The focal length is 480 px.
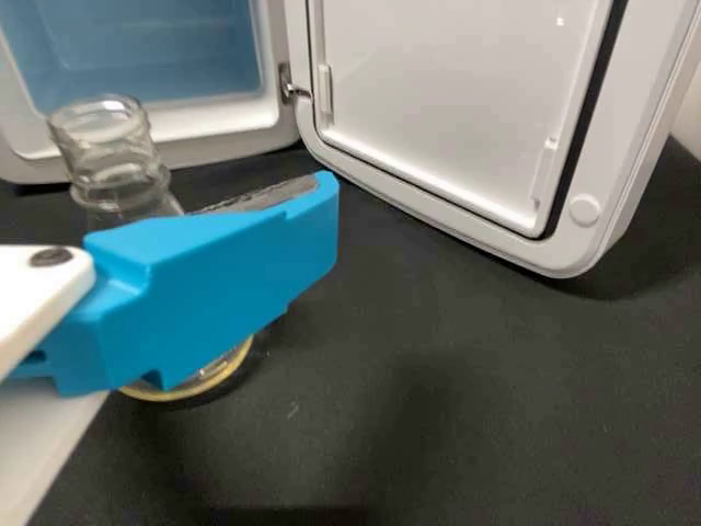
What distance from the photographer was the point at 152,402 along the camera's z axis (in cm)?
24.5

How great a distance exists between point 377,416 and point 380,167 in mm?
191

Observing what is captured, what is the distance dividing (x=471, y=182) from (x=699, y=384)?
16.0 cm

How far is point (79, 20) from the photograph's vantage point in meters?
0.375

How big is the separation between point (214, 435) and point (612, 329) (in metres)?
0.221

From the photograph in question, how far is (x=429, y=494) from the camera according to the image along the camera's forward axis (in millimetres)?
205

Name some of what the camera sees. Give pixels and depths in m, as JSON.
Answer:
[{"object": "flask", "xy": [111, 153], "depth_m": 0.187}]

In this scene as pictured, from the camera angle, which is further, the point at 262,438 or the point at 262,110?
the point at 262,110

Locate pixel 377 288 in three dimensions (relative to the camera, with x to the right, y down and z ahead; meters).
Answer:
(0.020, 0.016, 0.302)

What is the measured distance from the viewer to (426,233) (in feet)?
1.124

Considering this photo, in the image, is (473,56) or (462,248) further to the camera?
(462,248)

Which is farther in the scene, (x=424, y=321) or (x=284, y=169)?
(x=284, y=169)

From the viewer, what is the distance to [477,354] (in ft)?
0.851

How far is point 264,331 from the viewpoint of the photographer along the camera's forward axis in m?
0.278

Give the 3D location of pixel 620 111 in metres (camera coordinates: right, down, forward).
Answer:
(0.124, -0.069, 0.217)

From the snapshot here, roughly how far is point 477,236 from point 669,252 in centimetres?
12.8

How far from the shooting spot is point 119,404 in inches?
9.60

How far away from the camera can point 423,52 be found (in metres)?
0.288
